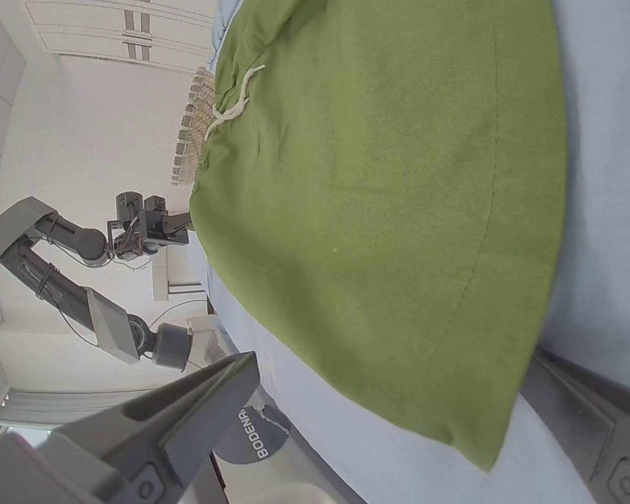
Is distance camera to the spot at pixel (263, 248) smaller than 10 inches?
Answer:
yes
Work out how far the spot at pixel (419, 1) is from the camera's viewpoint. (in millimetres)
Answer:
79
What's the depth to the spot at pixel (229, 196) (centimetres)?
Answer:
30.6
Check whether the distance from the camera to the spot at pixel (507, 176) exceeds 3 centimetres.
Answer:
yes
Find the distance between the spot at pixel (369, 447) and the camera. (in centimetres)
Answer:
12.8
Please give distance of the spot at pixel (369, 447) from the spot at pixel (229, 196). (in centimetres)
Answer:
27.4
